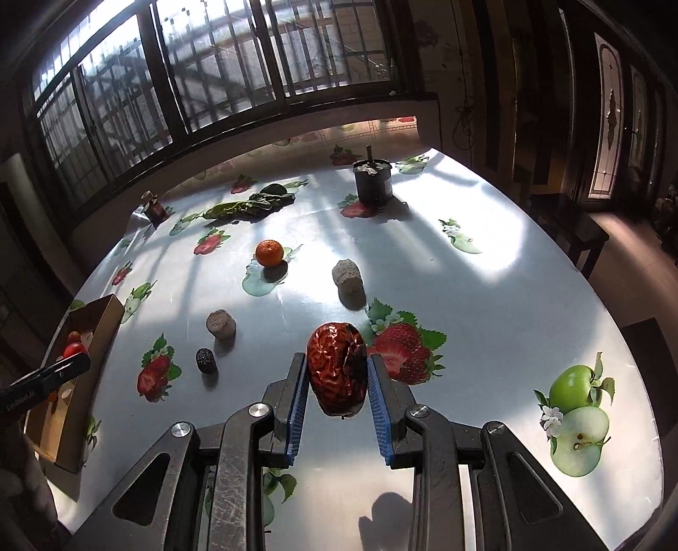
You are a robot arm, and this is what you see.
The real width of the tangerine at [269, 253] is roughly 4 cm.
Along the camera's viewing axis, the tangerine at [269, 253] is 31 cm out.
